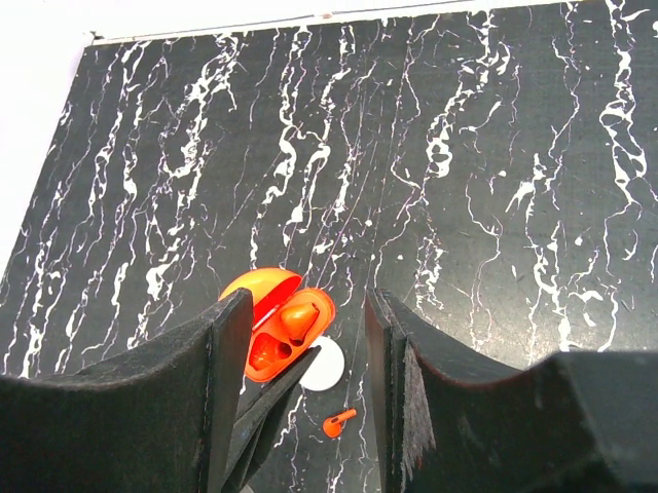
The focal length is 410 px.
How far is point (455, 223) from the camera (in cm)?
38.5
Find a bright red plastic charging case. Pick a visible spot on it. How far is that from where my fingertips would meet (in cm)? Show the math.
Where the fingertips would meet: pixel (307, 295), depth ≈ 14.9 cm
Bright red plastic charging case: pixel (291, 317), depth ≈ 17.1 cm
Forward = object depth - fingertip depth = 17.1 - 14.9 = 2.2 cm
Right of the fingertips ≈ -0.8 cm
Down from the fingertips ≈ 1.2 cm
Total distance = √(forward² + right² + down²) = √(2.2² + (-0.8)² + 1.2²) = 2.6 cm
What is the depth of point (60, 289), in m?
0.515
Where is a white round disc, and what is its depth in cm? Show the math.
Pixel: (325, 370)
Opposite edges: (317, 390), (333, 341)
Apparent size = √((333 - 317)² + (390 - 341)²) = 52 px
Real size ≈ 4.6 cm
Distance = focal length · real size / apparent size = 410 · 4.6 / 52 = 36.3 cm
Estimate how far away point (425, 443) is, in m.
0.068
